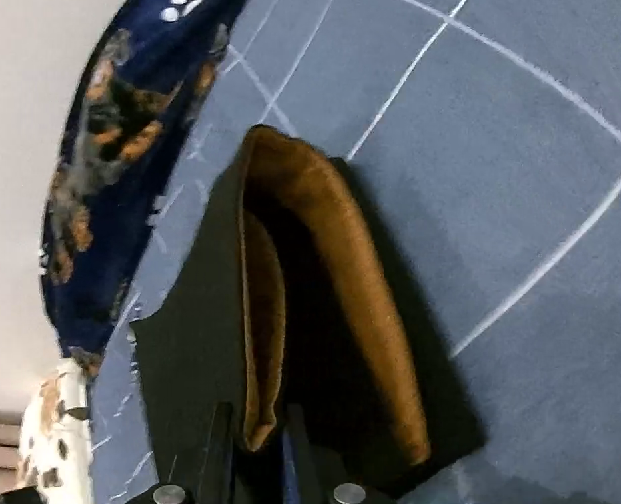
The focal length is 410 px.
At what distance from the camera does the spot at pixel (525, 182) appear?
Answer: 13.9 centimeters
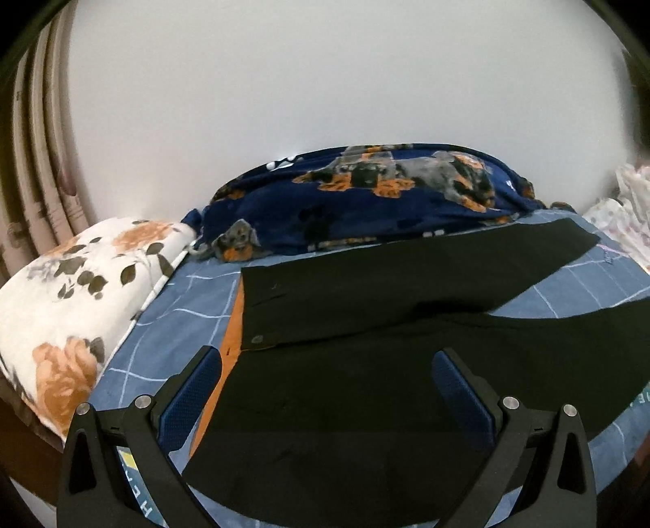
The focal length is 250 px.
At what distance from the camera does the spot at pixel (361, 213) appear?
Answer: 43.0 centimeters
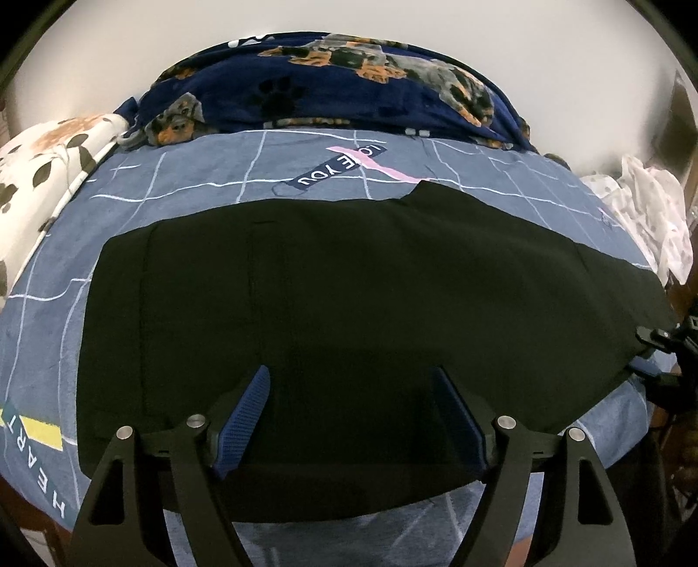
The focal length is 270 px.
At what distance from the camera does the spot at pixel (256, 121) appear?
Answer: 30.8 centimeters
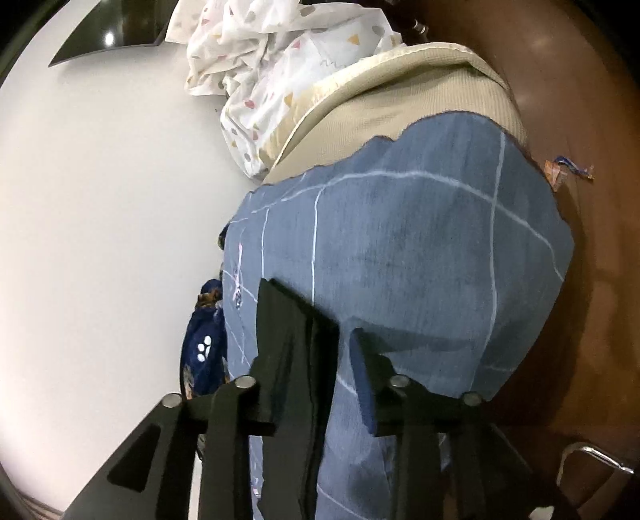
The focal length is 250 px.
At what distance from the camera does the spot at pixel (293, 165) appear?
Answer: 34.4 centimeters
